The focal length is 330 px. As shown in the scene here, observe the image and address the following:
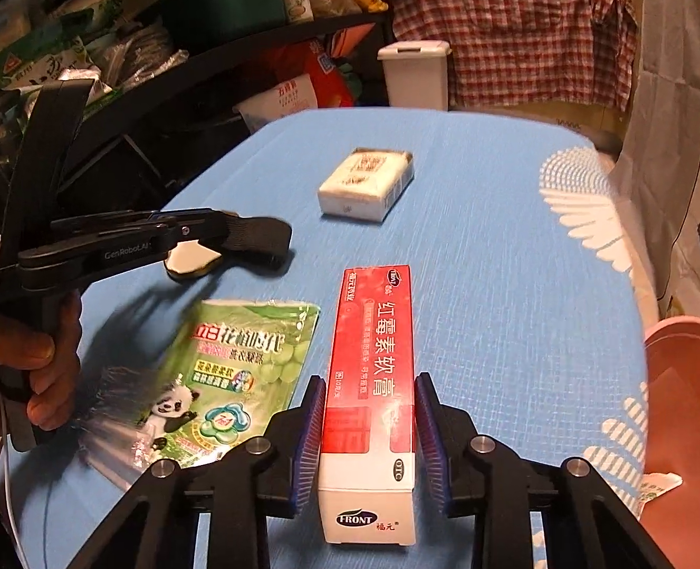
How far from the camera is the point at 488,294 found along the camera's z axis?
0.177 m

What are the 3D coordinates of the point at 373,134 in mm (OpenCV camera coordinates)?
(26, -177, 353)

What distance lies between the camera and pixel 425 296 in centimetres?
18.5

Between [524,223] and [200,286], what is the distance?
0.247m

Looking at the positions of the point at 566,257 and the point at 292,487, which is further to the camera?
the point at 566,257

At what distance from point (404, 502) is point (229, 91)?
0.696 metres

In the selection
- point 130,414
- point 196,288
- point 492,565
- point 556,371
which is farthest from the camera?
point 196,288

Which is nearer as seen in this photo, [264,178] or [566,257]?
[566,257]

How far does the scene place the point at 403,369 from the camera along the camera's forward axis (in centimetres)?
11.8

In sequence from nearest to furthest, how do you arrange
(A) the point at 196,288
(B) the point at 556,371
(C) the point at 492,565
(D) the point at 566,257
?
1. (C) the point at 492,565
2. (B) the point at 556,371
3. (D) the point at 566,257
4. (A) the point at 196,288

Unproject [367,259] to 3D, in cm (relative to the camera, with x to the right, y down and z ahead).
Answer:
(1.2, -1.7, 21.4)

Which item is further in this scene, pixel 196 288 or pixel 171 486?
pixel 196 288

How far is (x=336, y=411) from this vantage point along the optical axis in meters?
0.112

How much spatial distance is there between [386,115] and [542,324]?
35.4 centimetres

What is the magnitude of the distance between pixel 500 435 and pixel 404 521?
0.065 metres

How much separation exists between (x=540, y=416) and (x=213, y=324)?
197 mm

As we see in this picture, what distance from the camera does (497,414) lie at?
131mm

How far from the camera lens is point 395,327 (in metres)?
0.132

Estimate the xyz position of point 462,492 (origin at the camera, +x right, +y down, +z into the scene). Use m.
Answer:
(0.026, 0.048, 0.060)

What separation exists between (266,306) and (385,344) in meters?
0.100

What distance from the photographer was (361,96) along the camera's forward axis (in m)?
0.965

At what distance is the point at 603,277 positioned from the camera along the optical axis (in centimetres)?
16.4

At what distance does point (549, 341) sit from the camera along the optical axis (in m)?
0.148
